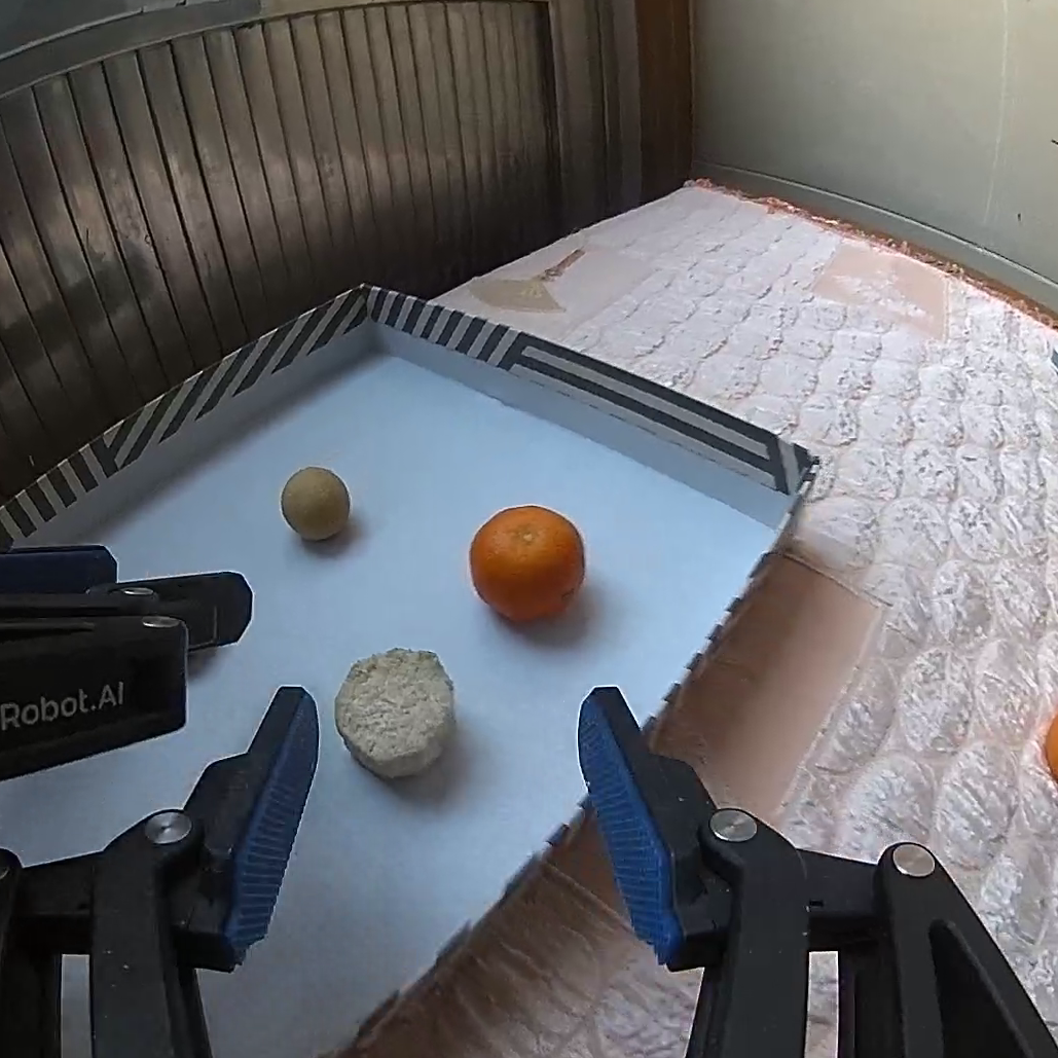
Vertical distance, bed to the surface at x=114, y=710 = 8.5 cm
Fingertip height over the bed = 4.0 cm
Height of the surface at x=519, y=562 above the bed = 2.7 cm
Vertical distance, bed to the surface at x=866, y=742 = 0.0 cm
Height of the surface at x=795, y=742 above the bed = 0.0 cm
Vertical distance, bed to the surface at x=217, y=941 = 8.4 cm
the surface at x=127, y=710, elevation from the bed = 8.3 cm
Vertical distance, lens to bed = 15.8 cm
